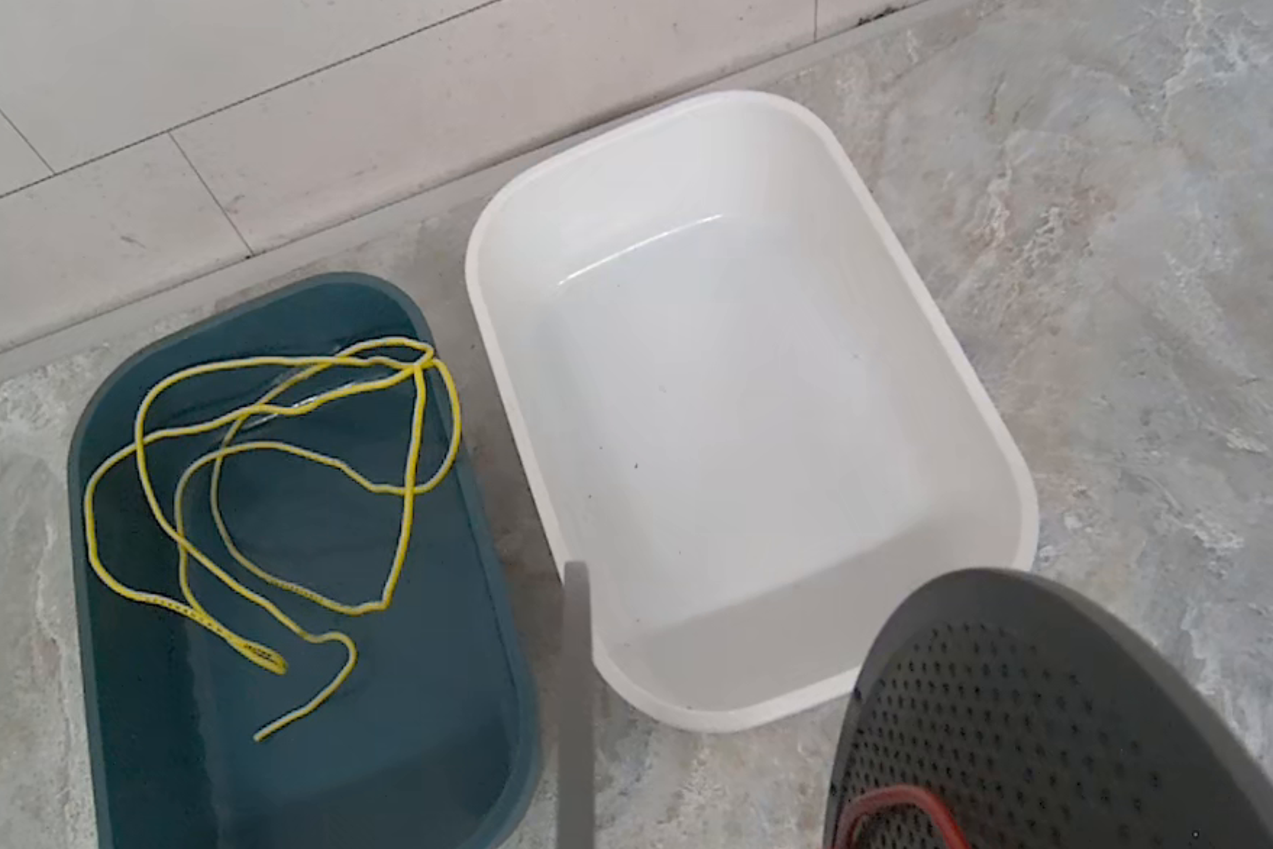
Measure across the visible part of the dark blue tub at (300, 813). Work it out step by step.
True size ≈ 16.6 cm
Edge pixels: (83, 666), (497, 562)
Size in the image = √((497 - 83)² + (666 - 562)²) = 427 px
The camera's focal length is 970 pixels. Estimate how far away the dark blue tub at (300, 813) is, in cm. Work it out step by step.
Depth = focal length × true size / size in the image = 970 × 16.6 / 427 = 37.7 cm
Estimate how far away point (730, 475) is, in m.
0.420
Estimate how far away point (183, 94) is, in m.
0.462
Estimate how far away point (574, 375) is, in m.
0.451
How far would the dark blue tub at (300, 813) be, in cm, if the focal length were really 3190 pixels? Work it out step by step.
Depth = focal length × true size / size in the image = 3190 × 16.6 / 427 = 124.0 cm
